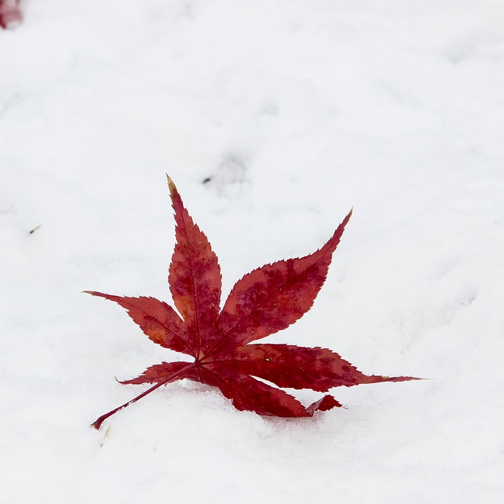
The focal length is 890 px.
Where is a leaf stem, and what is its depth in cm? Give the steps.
Pixel: (144, 394)
Edge pixels: (91, 425), (197, 363)
Size in pixels = sqrt((197 - 91)**2 + (425 - 363)**2) = 123 px
Real size ~ 2.7 cm
Depth = focal length * real size / size in pixels = 890 * 2.7 / 123 = 19.5 cm
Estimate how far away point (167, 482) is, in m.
0.181
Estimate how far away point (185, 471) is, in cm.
18.2
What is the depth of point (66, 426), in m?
0.197
